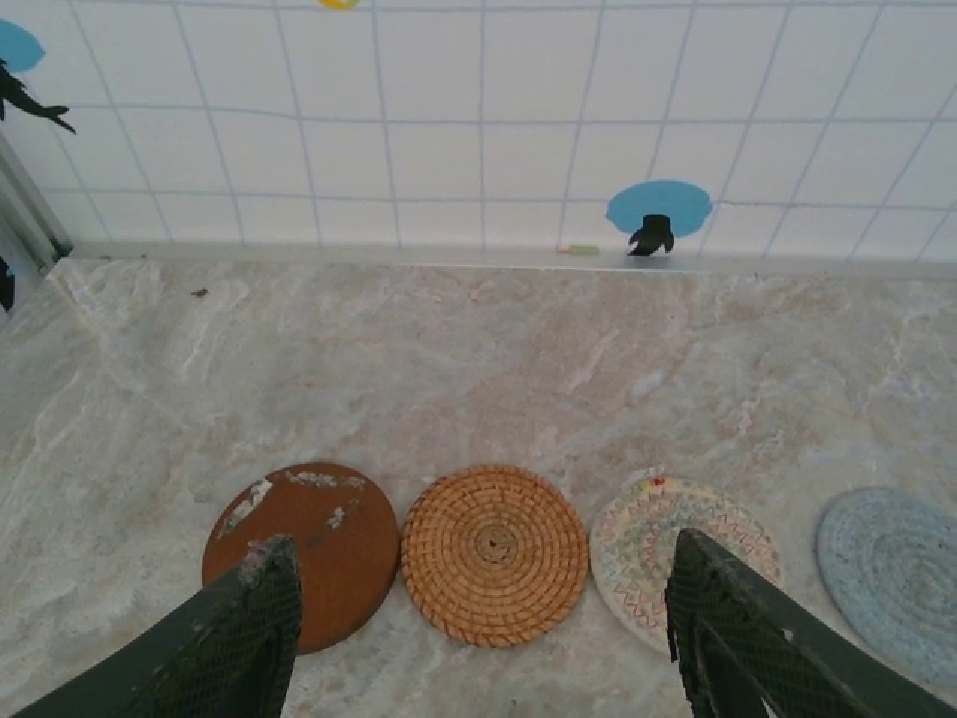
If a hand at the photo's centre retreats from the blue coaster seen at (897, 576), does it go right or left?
Left.
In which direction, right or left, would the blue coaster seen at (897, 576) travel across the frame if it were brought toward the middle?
Left.
